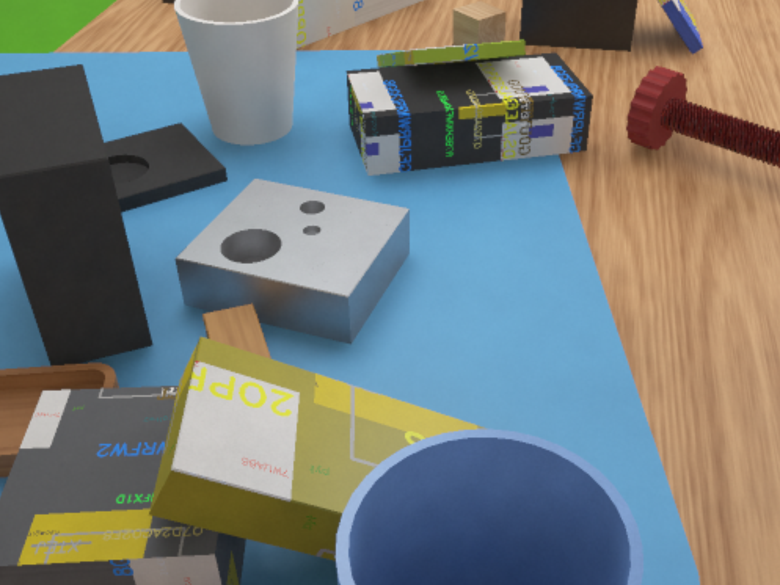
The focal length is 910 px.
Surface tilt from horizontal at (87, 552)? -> About 1°
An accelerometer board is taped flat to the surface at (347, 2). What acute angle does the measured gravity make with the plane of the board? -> About 0°
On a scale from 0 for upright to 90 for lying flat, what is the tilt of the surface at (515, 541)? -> About 0°
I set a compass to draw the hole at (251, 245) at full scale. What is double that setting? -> About 2.8 centimetres
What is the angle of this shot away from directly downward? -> About 52°
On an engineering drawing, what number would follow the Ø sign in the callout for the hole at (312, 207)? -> About 1.2 centimetres
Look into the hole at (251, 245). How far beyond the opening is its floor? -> About 1.6 centimetres
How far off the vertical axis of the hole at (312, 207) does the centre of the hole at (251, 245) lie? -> About 4.1 centimetres
